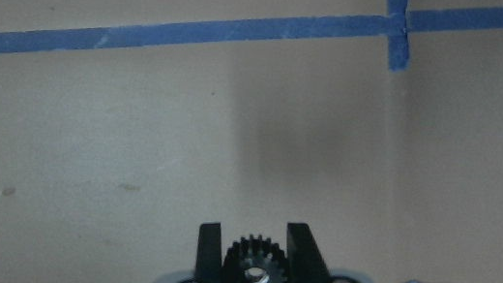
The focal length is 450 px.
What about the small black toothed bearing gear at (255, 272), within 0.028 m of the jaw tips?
Yes
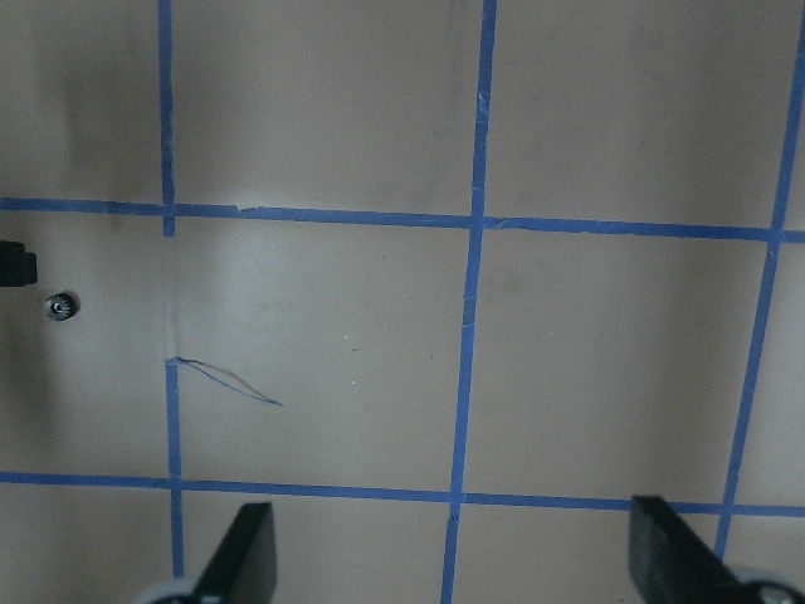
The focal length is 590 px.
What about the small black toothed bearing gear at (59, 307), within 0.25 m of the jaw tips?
No
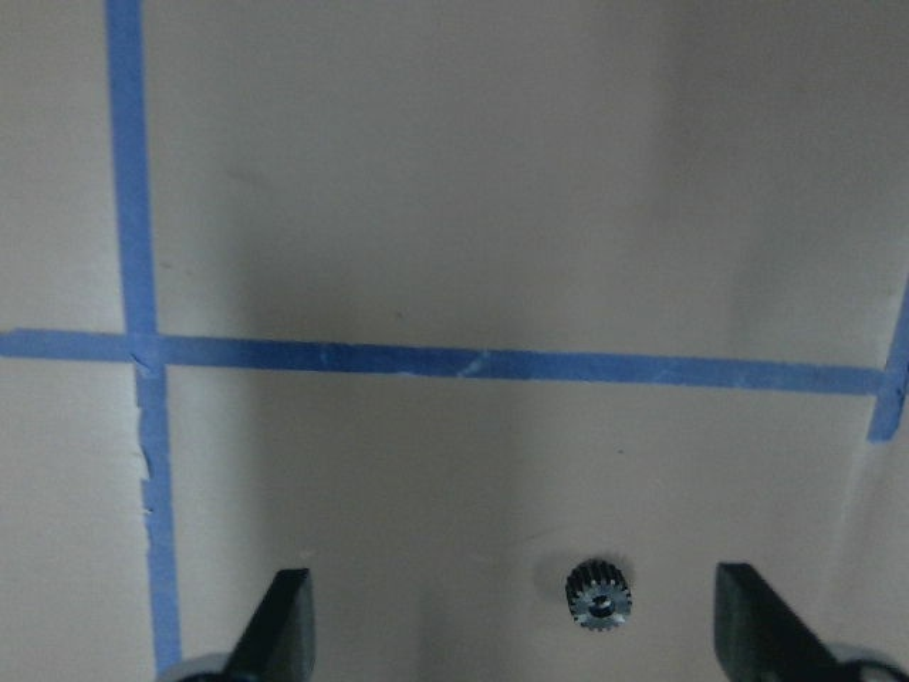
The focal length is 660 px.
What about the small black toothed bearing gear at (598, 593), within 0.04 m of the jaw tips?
No
